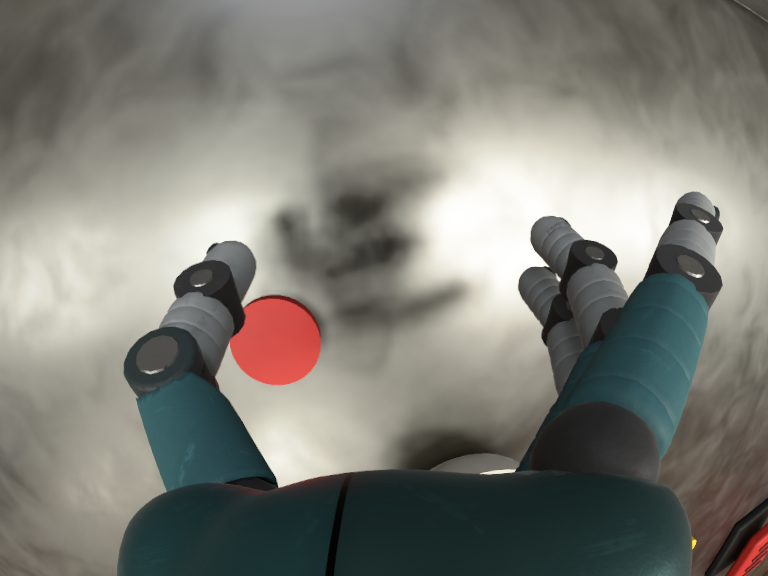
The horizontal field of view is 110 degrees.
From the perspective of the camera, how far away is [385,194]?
21.3 cm

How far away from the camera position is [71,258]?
0.631ft

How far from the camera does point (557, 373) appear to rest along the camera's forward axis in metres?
0.11

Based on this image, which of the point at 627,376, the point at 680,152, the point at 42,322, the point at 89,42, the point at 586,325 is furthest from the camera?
the point at 680,152

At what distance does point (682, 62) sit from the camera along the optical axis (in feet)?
0.71

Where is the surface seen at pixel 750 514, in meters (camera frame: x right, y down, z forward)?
(0.658, 0.407, 0.413)

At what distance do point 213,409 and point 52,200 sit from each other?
0.684 ft

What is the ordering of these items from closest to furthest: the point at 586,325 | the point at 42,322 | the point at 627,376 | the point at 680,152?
the point at 627,376 → the point at 586,325 → the point at 42,322 → the point at 680,152

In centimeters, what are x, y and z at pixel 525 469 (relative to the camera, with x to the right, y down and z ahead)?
(2.7, 3.5, 6.7)

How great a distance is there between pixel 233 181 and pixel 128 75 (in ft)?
0.32

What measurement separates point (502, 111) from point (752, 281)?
321 millimetres

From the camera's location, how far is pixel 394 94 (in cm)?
20.0

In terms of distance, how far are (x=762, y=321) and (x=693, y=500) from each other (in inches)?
9.54

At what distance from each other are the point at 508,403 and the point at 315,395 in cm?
13.0

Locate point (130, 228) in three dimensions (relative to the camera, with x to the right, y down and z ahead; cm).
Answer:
(-14.5, -3.4, 19.5)

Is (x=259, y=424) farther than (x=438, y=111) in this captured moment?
Yes

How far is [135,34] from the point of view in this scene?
168 mm

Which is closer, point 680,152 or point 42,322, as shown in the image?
point 42,322

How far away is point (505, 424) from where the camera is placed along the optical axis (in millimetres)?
261

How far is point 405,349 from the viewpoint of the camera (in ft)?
0.77

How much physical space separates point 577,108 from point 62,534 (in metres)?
0.55

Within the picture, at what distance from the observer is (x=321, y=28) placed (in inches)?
7.29

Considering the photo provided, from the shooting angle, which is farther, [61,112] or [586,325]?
[61,112]
